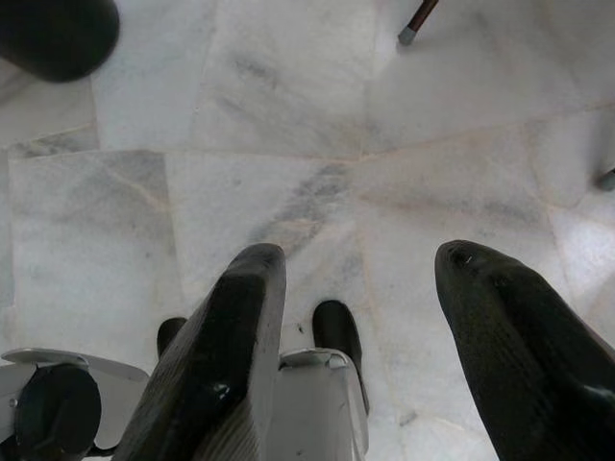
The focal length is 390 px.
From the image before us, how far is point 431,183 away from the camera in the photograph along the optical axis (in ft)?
2.239

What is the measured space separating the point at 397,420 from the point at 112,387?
0.466m

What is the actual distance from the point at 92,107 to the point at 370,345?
2.316 ft

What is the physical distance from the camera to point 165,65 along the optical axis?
2.517 ft

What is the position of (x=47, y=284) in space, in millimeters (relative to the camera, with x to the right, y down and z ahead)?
(-494, 111, 747)

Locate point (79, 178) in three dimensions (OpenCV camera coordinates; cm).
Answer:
(-44.2, -9.5, 76.2)

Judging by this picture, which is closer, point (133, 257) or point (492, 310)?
point (492, 310)

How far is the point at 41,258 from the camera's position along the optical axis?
0.753m

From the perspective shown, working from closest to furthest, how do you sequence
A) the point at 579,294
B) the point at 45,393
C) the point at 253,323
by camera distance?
the point at 253,323, the point at 45,393, the point at 579,294

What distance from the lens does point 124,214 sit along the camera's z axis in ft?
2.431

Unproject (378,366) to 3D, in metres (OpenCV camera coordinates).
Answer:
(0.122, 0.235, 0.656)

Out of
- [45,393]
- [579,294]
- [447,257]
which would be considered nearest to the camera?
[447,257]

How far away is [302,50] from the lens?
0.735m

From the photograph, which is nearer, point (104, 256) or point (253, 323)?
point (253, 323)

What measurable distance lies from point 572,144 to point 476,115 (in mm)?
170

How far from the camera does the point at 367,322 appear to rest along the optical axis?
664 mm

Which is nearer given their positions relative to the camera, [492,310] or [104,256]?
[492,310]

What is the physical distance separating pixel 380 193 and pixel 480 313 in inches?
24.65

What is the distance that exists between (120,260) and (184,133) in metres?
0.268

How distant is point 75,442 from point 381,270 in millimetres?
486

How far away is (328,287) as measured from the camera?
0.678 meters

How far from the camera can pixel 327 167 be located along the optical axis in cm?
70.3

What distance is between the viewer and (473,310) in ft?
0.253
